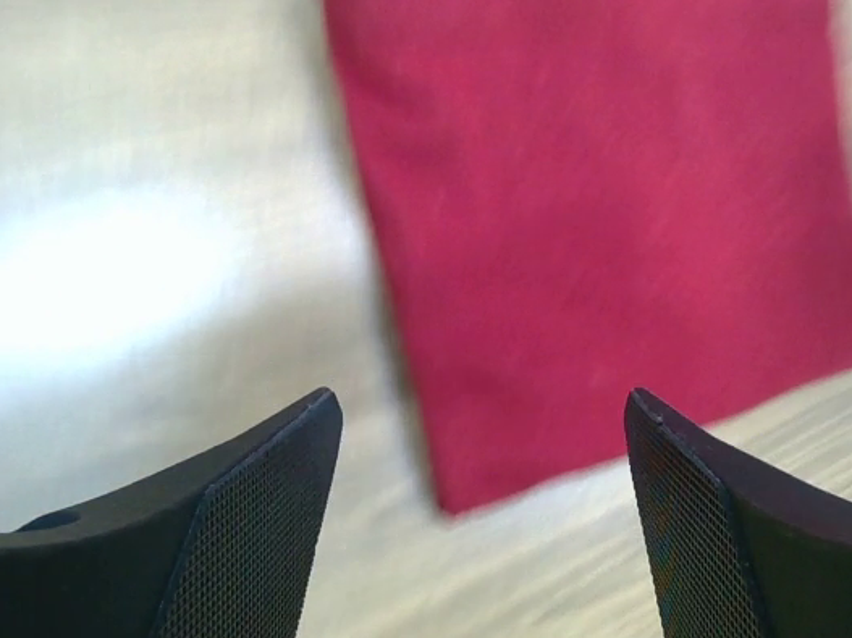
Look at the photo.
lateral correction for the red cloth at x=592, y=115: Right.
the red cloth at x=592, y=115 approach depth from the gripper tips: 16 cm.
